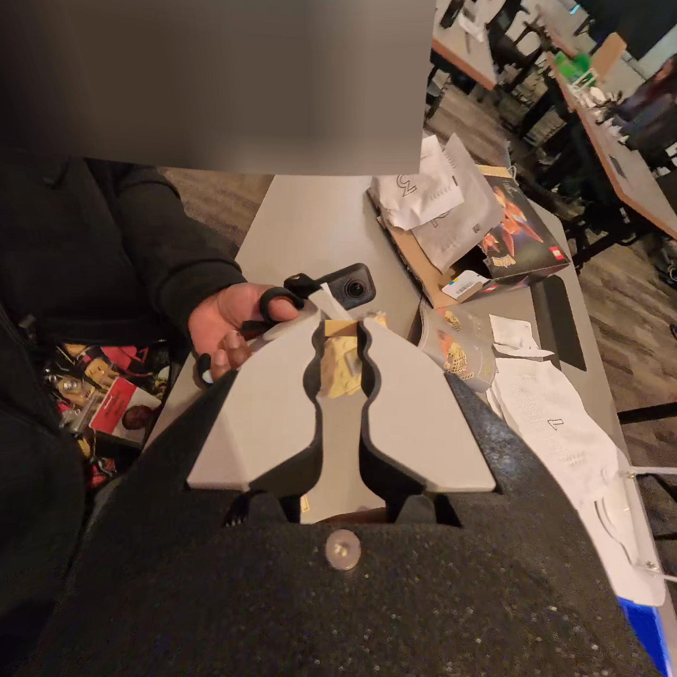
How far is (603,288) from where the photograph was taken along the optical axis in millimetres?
2836

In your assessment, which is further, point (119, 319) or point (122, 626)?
point (119, 319)

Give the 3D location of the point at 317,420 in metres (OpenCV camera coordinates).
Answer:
(-0.005, 0.022, 0.078)

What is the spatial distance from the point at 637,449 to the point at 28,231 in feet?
9.739

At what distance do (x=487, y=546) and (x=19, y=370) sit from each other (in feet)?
0.959

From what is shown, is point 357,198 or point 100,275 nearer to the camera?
point 100,275

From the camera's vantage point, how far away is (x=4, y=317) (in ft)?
0.660

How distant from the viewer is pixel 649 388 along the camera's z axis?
2.402 meters

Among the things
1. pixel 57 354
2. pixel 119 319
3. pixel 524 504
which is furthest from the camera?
pixel 119 319

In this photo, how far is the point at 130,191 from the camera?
12.10 inches

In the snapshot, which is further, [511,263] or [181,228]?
[511,263]

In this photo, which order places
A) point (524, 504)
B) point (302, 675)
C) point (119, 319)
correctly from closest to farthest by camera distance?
point (302, 675) < point (524, 504) < point (119, 319)

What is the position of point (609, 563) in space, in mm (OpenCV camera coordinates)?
(388, 321, 415)

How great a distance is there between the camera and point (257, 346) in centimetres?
24.2

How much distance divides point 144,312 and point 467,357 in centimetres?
40.4

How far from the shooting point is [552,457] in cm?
41.1

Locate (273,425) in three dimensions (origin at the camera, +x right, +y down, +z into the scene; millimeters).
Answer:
(-16, 22, 76)

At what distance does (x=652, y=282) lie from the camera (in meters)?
3.468

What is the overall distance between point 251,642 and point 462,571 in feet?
0.106

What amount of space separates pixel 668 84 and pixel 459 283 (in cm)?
411.3

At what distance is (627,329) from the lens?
268.8cm

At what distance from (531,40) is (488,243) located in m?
5.549

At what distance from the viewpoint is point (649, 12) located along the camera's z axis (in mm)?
3995
